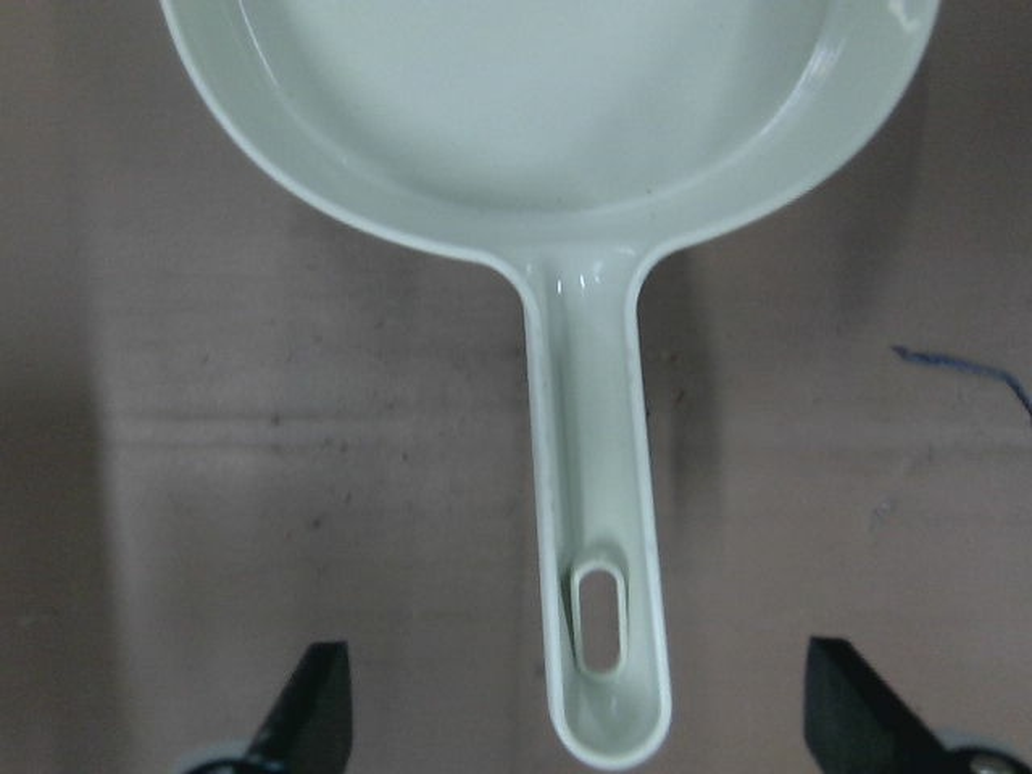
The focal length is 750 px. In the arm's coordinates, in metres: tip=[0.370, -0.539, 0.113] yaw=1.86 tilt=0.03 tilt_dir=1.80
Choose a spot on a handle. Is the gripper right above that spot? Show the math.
Handle: pixel (597, 528)
Where the gripper would land: (561, 595)
Offset right in the picture ≈ 0.010 m
Offset up in the picture ≈ 0.017 m
Picture right, in the arm's axes = (cos(yaw), sin(yaw)) = (cos(1.86), sin(1.86)) = (-0.285, 0.958)
Picture up, in the arm's axes = (-sin(yaw), cos(yaw)) = (-0.958, -0.285)
Move = offset right · picture right + offset up · picture up = 0.010 · (-0.285, 0.958) + 0.017 · (-0.958, -0.285) = (-0.019, 0.005) m
Target = tip + move = (0.370, -0.539) + (-0.019, 0.005) = (0.351, -0.534) m
Length of the move = √((-0.019)² + 0.005²) = 0.01965 m
Lined up (within 0.02 m)? 0.01965 < 0.02, so yes
